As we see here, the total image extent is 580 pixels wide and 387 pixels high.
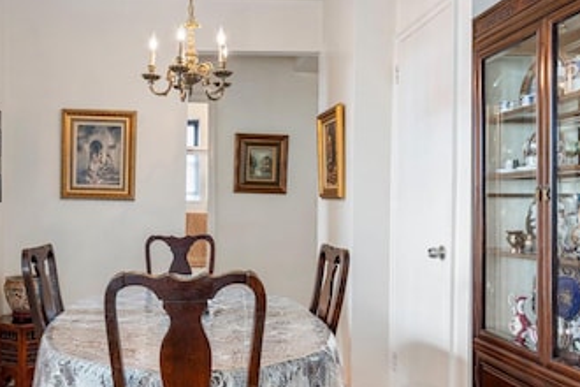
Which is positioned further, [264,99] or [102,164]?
[264,99]

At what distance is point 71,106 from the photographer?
3.70m

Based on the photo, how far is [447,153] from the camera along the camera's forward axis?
2800 millimetres

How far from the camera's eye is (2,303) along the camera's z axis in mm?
3425

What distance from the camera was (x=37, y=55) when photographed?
12.0 feet

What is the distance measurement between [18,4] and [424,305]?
10.5 feet

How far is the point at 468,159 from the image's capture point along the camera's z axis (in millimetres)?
2609

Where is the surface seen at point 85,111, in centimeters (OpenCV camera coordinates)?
(-140, -56, 370)

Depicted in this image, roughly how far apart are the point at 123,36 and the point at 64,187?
1114 millimetres

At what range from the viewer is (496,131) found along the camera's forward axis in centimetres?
248

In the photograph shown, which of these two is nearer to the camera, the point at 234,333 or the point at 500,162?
the point at 234,333

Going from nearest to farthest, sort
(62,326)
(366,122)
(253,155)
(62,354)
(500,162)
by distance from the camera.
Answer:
(62,354) < (62,326) < (500,162) < (366,122) < (253,155)

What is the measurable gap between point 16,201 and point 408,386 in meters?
2.71

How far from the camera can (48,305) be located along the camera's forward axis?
2268 millimetres

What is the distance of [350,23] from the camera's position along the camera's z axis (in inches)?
136

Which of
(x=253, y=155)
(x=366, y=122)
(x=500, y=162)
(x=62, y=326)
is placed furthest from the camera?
(x=253, y=155)

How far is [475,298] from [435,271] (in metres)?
0.38

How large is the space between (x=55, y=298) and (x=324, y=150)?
2.11m

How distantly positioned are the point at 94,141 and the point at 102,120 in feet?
0.51

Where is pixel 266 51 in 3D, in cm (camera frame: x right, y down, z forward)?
(-18, -99, 399)

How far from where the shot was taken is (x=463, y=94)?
266cm

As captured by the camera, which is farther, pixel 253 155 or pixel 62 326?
pixel 253 155

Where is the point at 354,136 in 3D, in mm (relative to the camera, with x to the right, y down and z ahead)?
(358, -333, 3405)
